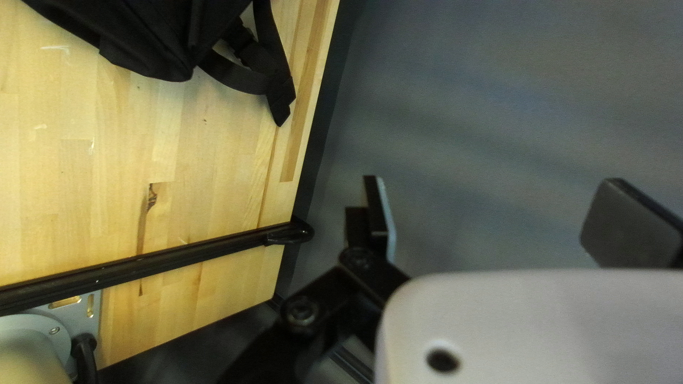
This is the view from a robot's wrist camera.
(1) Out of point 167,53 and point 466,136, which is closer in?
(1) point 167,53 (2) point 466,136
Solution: (1) point 167,53
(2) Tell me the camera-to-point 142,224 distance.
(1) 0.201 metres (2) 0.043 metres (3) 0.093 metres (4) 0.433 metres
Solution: (4) 0.433 metres
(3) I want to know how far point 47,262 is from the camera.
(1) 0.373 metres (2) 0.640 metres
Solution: (1) 0.373 metres
